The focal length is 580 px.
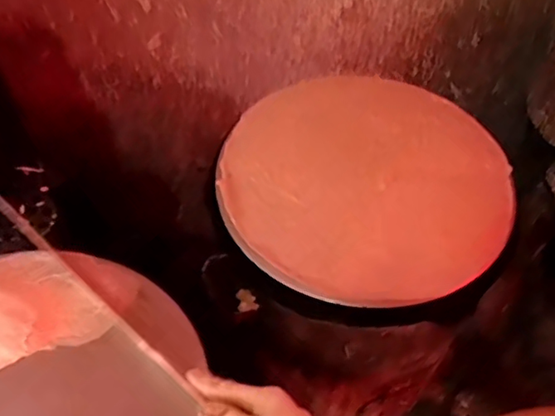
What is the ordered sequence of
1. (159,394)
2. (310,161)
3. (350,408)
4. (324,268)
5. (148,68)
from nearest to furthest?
(159,394), (324,268), (310,161), (350,408), (148,68)

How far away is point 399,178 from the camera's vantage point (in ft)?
2.407

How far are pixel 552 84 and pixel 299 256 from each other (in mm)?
821

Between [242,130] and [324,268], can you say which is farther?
[242,130]

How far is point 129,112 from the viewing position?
130.9 cm

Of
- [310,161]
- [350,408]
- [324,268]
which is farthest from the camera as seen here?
[350,408]

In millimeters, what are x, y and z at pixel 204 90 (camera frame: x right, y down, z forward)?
(-151, -249, 1294)

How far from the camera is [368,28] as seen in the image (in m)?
1.235

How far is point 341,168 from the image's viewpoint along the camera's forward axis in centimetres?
73.6

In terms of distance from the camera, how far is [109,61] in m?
1.203

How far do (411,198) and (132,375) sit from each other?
384 mm

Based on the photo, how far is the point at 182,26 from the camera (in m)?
1.169

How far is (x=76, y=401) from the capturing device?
0.562 meters

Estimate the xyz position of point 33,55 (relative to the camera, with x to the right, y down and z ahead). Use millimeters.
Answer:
(-442, -277, 1146)

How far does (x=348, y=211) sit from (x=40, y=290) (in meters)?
0.346

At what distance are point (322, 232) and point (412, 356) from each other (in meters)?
0.259

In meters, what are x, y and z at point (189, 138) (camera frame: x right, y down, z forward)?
(-0.199, -0.158, 1.400)

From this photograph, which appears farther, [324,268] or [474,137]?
[474,137]

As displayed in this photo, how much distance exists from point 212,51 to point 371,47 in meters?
0.334

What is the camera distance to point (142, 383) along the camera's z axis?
1.901 feet

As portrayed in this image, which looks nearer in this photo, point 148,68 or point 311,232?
point 311,232

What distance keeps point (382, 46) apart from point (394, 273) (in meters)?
0.758

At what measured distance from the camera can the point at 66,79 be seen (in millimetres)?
1206
